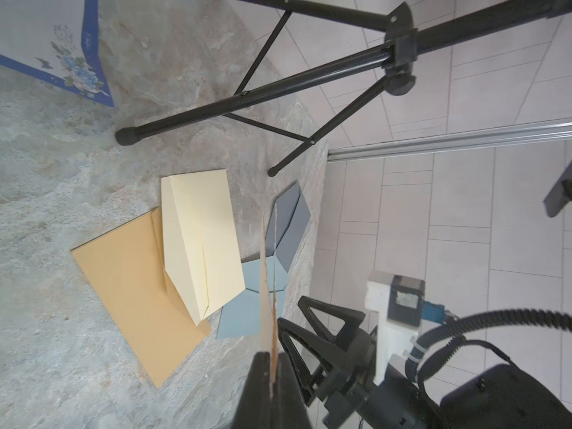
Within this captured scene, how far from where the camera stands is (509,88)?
1.696 feet

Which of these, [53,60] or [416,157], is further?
[416,157]

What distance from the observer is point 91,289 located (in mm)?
255

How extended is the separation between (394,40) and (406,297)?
0.736 ft

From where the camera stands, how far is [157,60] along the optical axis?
31.5 cm

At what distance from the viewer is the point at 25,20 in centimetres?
21.0

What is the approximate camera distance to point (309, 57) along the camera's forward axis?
513mm

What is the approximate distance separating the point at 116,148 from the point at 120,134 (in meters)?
0.017

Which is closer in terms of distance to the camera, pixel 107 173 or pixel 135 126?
pixel 107 173

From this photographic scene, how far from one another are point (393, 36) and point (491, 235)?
59.2 cm

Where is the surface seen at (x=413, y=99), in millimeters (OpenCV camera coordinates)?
(293, -248, 583)

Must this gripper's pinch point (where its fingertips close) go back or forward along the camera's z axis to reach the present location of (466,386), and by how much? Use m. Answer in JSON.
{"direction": "forward", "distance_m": 0.115}

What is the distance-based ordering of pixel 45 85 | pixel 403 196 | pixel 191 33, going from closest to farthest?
1. pixel 45 85
2. pixel 191 33
3. pixel 403 196

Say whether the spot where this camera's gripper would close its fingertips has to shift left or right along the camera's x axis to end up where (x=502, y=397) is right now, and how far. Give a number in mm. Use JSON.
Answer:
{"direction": "right", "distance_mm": 167}

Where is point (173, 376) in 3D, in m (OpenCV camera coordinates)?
(-0.172, 0.232, 0.346)

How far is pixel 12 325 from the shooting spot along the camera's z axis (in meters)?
0.202

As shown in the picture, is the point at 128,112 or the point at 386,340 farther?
the point at 128,112

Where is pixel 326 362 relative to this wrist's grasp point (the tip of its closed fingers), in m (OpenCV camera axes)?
(0.048, 0.095, 0.162)

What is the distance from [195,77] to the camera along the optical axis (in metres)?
0.366

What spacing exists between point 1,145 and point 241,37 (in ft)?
1.276

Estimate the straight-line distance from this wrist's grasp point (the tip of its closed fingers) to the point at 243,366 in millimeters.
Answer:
469

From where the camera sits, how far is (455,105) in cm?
58.2

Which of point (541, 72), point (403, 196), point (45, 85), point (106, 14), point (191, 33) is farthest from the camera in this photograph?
point (403, 196)

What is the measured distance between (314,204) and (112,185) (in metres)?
0.548

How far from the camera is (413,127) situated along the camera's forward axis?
681 millimetres

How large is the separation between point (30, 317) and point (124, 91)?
0.245 m

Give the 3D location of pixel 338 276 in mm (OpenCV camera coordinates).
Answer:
(167, 194, 785)
